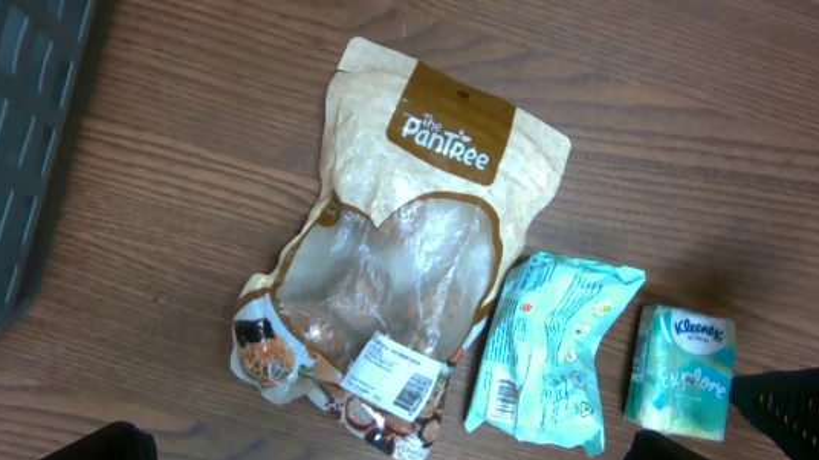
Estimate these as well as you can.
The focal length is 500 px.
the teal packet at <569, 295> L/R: Right
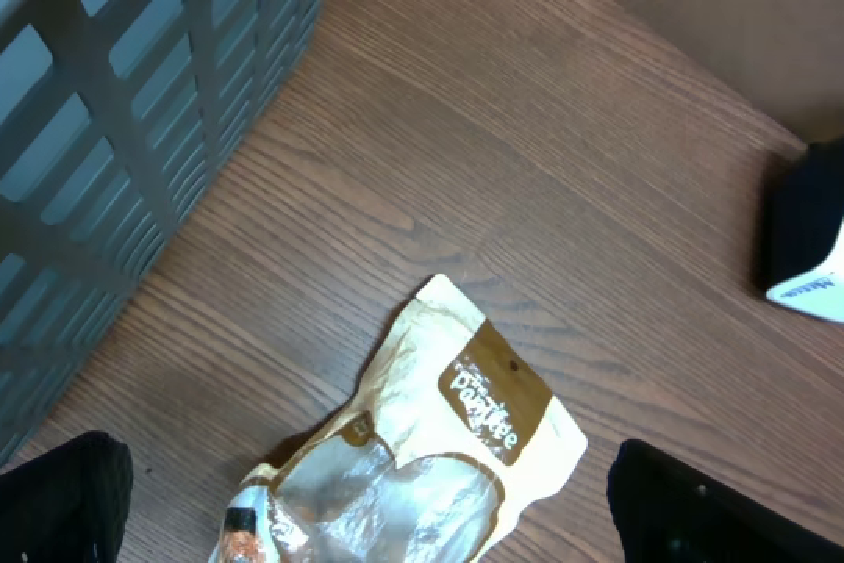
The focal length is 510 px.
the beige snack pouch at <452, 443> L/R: Right
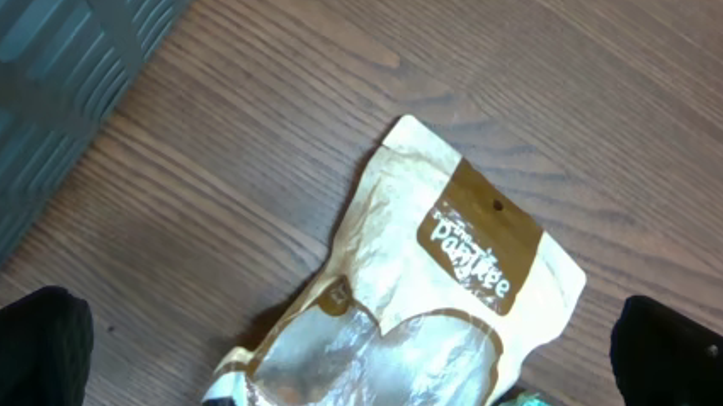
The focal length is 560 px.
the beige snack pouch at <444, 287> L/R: Right
